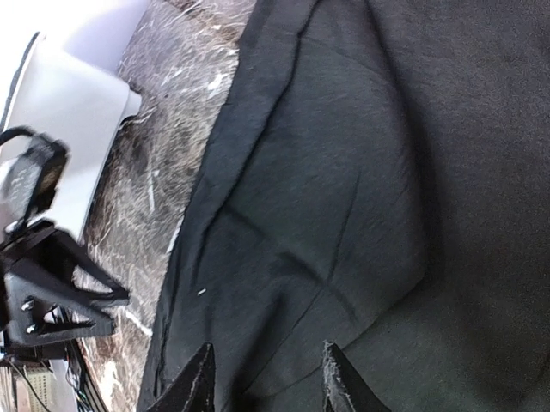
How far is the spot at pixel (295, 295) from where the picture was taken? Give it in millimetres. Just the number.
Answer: 158
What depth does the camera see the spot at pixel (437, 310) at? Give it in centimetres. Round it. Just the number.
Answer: 11
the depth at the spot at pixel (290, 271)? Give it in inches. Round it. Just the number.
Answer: 6
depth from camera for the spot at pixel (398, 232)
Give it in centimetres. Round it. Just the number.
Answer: 13
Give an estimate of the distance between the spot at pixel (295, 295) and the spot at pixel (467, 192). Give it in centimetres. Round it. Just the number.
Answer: 10
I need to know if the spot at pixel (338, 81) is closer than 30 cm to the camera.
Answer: yes
